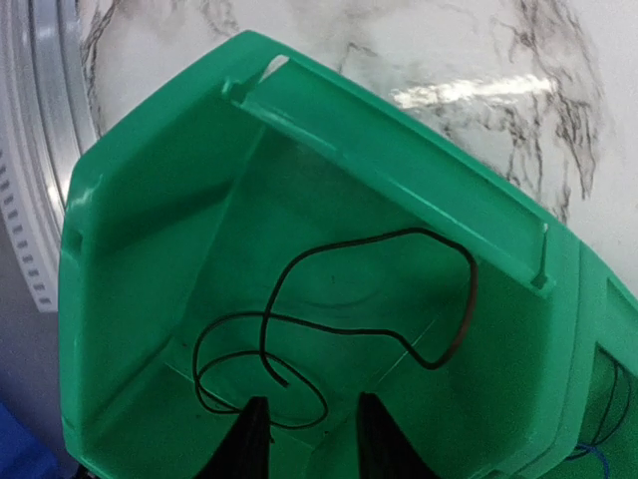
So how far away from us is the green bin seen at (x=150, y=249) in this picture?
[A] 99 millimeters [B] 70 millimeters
A
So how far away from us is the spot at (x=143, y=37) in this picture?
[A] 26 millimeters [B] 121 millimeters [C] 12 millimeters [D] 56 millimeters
B
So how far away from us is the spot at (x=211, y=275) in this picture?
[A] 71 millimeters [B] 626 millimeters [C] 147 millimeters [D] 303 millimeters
C
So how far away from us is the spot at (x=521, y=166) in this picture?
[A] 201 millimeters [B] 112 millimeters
B
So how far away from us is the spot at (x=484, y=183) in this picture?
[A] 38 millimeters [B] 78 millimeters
B
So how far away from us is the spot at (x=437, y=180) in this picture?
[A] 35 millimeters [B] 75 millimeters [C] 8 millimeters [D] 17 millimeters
B
